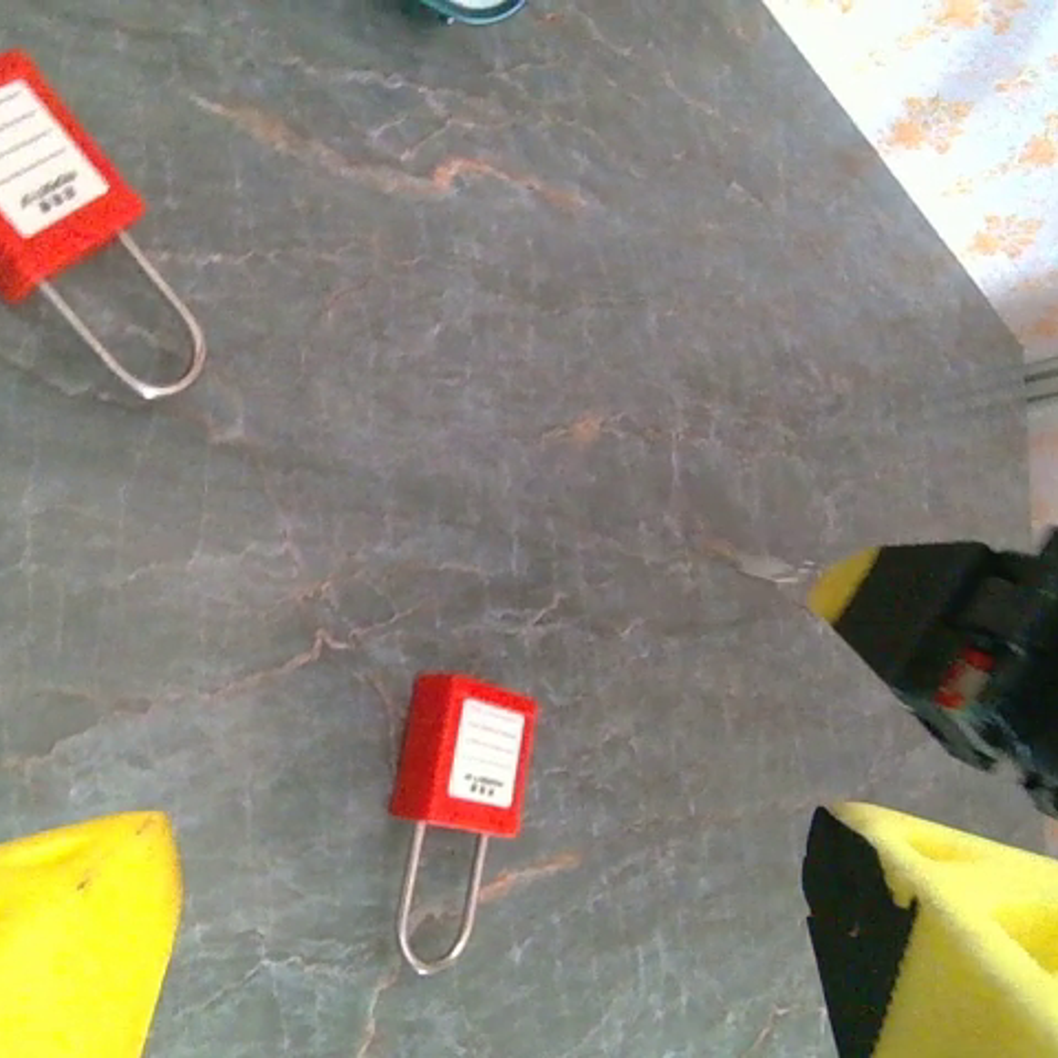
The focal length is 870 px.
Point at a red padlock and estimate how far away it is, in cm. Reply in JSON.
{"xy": [461, 776], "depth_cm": 26.6}
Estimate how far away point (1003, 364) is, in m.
0.753
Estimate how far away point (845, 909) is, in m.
0.083
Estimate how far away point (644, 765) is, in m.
0.355
